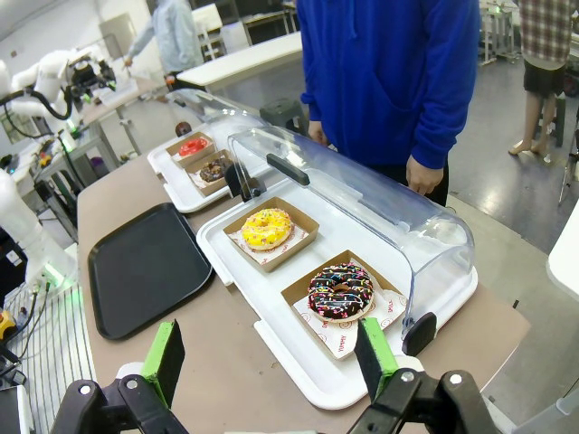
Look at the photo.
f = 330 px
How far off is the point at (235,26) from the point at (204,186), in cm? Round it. 391 centimetres.
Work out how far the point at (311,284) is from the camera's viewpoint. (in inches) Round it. 18 inches.
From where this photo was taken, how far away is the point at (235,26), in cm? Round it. 374 centimetres.
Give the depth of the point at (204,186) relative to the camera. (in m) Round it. 0.79 metres.
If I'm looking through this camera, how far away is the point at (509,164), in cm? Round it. 186 centimetres.
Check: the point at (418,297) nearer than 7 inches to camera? Nope.
